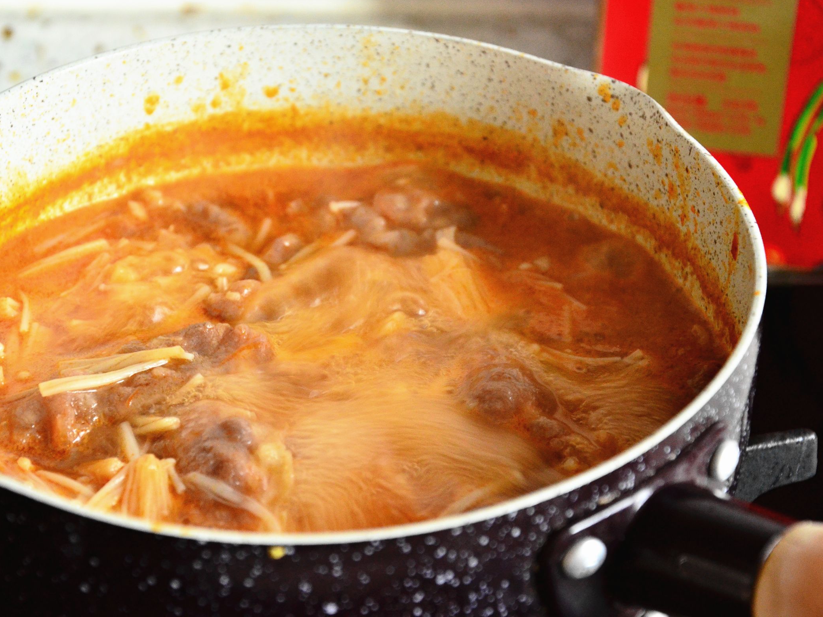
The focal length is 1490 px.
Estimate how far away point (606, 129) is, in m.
0.359
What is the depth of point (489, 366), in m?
0.322
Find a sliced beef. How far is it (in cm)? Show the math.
Location: (218, 344)
Edges: (148, 342), (272, 347)
Span in the image = √((272 - 148)² + (347 - 342)²) = 124 px
Real span ≈ 2.7 cm
Depth = focal length · real span / span in the image = 1490 · 2.7 / 124 = 32.4 cm
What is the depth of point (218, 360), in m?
0.326
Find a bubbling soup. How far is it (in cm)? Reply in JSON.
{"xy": [302, 351], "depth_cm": 33.2}
